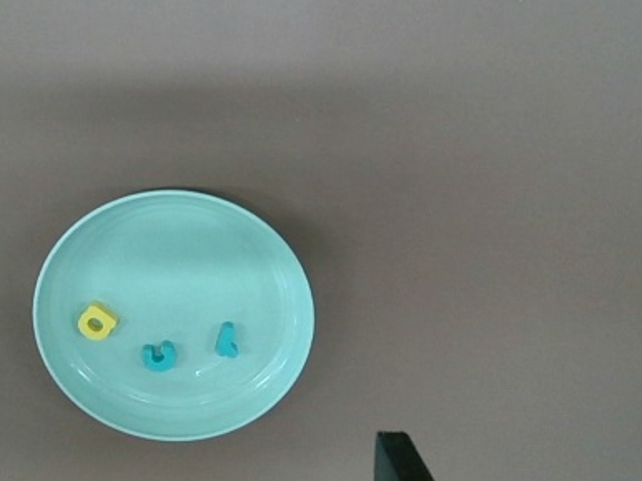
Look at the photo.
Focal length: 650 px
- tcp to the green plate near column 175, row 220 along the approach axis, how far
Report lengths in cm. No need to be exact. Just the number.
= 29
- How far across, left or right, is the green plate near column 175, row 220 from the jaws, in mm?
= 27 to the left
